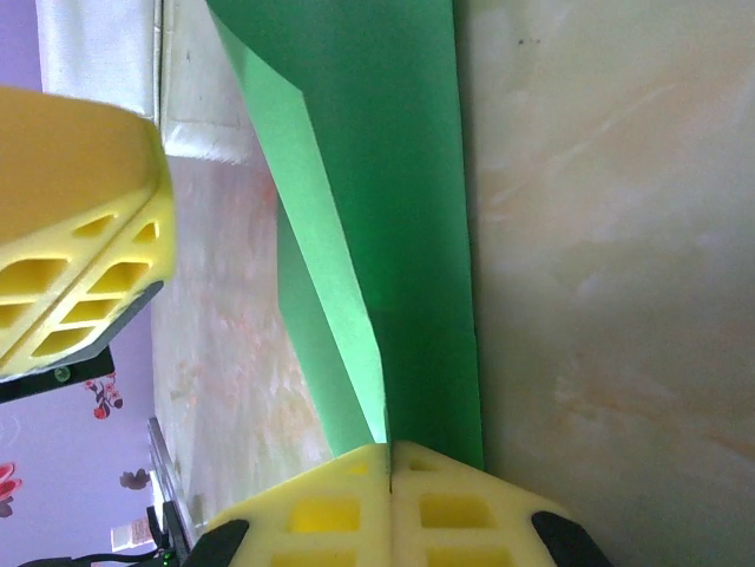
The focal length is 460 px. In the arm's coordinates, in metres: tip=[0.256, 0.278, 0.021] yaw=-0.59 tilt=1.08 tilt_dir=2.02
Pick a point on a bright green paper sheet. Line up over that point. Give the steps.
Bright green paper sheet: at (349, 88)
Going straight down, the gripper lands at: (435, 453)
Gap right in the picture ≈ 0.002 m
Gap up in the picture ≈ 0.074 m
Picture right, in the arm's axes = (cos(yaw), sin(yaw)) = (cos(-0.59), sin(-0.59)) = (0.831, -0.556)
Picture up, in the arm's axes = (-sin(yaw), cos(yaw)) = (0.556, 0.831)
Move = gap right · picture right + gap up · picture up = 0.002 · (0.831, -0.556) + 0.074 · (0.556, 0.831) = (0.043, 0.060) m
New position = tip + move = (0.256, 0.278) + (0.043, 0.060) = (0.299, 0.338) m
Length of the move = √(0.043² + 0.060²) = 0.074 m
Already lined up (within 0.02 m)? 0.074 ≥ 0.02, so no
